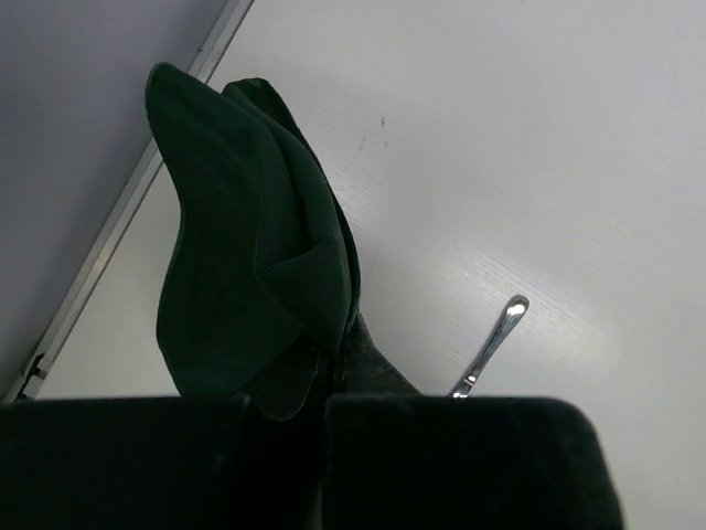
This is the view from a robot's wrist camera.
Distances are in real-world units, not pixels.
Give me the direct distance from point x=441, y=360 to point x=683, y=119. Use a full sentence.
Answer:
A string stretched from point x=441, y=360 to point x=683, y=119 would measure 31.8 centimetres.
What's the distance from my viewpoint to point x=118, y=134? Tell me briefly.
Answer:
The depth at point x=118, y=134 is 35.5 centimetres.
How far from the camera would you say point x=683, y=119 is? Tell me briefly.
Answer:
By my estimate, point x=683, y=119 is 39.7 centimetres from the camera.
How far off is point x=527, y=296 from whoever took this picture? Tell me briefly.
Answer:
The range from the camera to point x=527, y=296 is 41.4 centimetres.
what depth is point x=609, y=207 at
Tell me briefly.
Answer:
Along the camera's viewing axis, point x=609, y=207 is 40.6 centimetres out.
